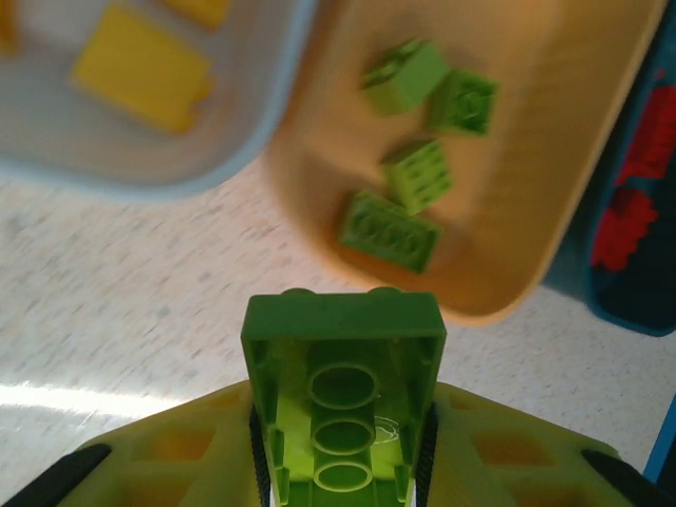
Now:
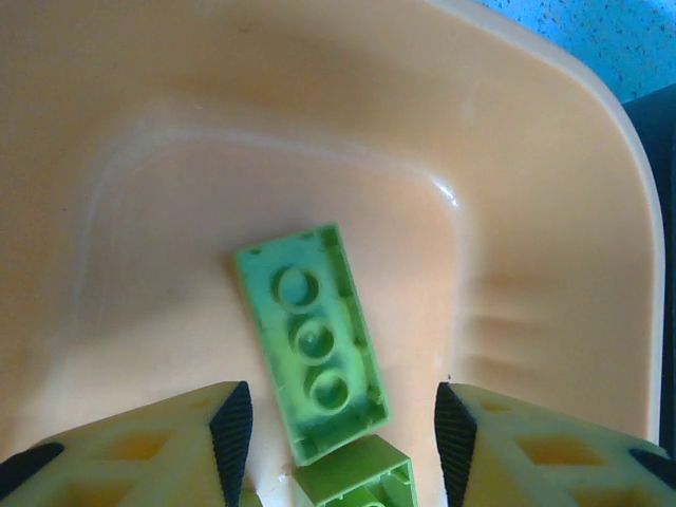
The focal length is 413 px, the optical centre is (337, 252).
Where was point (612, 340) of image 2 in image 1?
[616, 57]
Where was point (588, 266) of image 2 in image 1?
[618, 23]
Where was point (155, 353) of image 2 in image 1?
out of view
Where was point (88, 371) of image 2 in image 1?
out of view
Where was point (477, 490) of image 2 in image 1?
on the gripper
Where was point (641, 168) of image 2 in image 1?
out of view
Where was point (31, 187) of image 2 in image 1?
out of view
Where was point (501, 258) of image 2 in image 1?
[566, 28]
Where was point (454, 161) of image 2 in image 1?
out of view
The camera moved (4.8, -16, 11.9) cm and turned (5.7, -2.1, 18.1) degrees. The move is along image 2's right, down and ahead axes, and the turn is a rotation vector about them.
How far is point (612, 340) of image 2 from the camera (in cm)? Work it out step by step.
In image 1: (616, 57)
Lens distortion: small
Without the rotation = (616, 57) rotated by (-5.7, 2.1, -18.1) degrees = (557, 25)
Shift in y = 25 - 340 = -315 px
Pixels from centre = 25 - 252 = -227 px
Depth = (focal length * move down - pixels from centre * move ahead) / shift = (413 * (-16) - (-227) * 11.9) / (-315) = (-6608 - (-2701.3)) / (-315) = -3906.7 / (-315) = 12.4 cm
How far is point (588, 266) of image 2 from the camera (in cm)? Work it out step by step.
In image 1: (618, 23)
Lens distortion: small
Without the rotation = (618, 23) rotated by (-5.7, 2.1, -18.1) degrees = (547, -5)
Shift in y = -5 - 266 = -271 px
Pixels from centre = -5 - 252 = -257 px
Depth = (focal length * move down - pixels from centre * move ahead) / shift = (413 * (-16) - (-257) * 11.9) / (-271) = (-6608 - (-3058.3)) / (-271) = -3549.7 / (-271) = 13.1 cm
